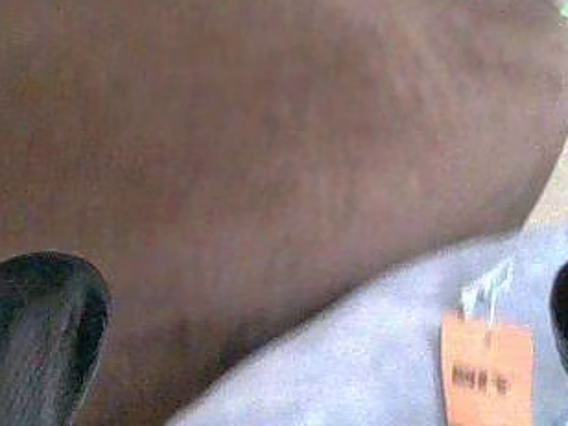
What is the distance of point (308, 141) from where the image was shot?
1.291 feet

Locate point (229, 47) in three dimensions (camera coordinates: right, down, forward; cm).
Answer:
(-3.0, -9.2, 41.7)

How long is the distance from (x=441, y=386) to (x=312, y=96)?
0.17 meters

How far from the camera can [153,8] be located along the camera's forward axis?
1.393 ft

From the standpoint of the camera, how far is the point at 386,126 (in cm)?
41.6

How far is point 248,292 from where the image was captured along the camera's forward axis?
368 millimetres

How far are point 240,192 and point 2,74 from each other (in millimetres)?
134

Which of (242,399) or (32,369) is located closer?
(32,369)

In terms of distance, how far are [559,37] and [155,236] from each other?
1.171ft

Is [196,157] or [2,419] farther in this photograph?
[196,157]

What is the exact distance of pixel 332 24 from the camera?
1.478 feet

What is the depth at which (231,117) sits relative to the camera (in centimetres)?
38.8

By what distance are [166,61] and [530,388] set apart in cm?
24.3

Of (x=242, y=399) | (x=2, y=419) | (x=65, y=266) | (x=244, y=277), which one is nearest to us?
(x=2, y=419)

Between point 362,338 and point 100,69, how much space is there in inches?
7.57

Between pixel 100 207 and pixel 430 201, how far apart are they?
0.581ft

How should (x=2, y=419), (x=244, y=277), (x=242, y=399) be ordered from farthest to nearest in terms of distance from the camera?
(x=244, y=277) > (x=242, y=399) > (x=2, y=419)

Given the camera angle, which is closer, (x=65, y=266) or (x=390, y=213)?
(x=65, y=266)

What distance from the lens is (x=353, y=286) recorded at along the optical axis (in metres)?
0.39

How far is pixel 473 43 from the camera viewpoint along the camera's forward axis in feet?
1.61

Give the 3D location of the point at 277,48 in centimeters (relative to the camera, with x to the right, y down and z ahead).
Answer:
(-0.4, -9.3, 42.4)

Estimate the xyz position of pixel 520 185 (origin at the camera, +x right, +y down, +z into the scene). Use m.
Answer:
(0.146, -0.017, 0.465)

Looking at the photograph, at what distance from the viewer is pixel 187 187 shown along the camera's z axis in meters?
0.36
